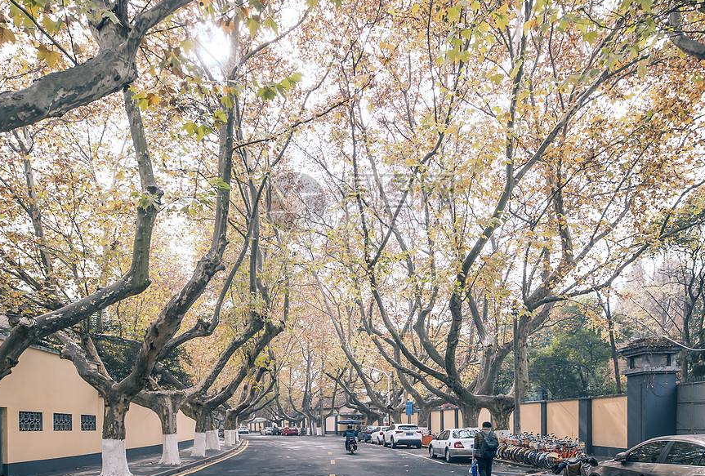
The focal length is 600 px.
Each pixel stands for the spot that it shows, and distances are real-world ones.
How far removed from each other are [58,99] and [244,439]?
2180 inches

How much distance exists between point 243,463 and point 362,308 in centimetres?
765

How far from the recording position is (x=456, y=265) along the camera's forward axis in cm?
1525

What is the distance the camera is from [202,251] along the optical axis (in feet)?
72.4

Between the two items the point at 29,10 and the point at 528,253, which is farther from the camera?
the point at 528,253

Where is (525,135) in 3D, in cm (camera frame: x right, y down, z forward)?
(452, -267, 1547)

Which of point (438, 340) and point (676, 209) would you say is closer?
point (676, 209)

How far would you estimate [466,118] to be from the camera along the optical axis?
47.9ft

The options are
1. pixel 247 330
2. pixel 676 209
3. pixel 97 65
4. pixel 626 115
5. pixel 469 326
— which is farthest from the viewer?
pixel 469 326

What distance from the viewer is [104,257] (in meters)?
16.2

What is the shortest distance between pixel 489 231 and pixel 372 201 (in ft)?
21.8

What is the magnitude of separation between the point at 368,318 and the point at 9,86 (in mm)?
15996

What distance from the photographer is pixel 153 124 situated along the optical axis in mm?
15818

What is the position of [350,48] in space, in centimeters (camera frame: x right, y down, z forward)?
(-4, -484, 1506)

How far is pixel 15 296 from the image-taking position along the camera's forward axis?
13924mm

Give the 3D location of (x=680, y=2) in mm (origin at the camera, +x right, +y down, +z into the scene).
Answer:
(3979, -2858, 7088)

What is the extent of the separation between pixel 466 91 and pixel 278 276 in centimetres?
1058

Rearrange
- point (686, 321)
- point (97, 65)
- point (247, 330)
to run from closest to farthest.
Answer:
point (97, 65), point (247, 330), point (686, 321)

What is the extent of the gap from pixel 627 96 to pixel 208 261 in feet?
32.7

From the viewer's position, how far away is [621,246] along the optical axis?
54.9 feet

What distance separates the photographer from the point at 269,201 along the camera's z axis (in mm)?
19093

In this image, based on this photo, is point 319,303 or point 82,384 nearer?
point 82,384

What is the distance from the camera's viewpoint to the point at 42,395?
63.4 feet
